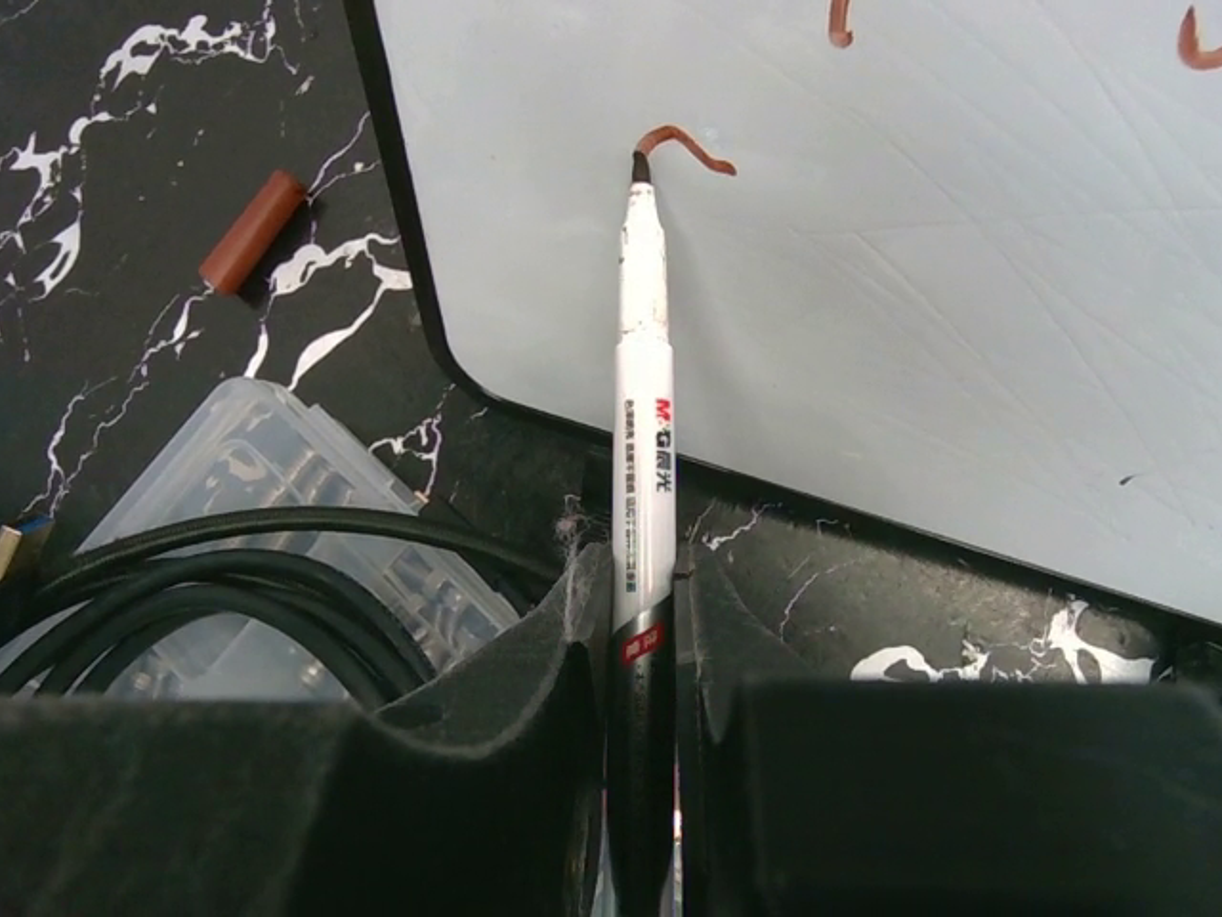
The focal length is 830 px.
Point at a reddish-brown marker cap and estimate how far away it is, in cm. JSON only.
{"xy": [279, 199], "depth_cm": 25.5}
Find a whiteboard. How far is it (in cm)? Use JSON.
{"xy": [1083, 304], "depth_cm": 13.8}
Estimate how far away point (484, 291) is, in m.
0.183
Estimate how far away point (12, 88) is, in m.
0.289
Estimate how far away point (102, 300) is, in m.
0.270
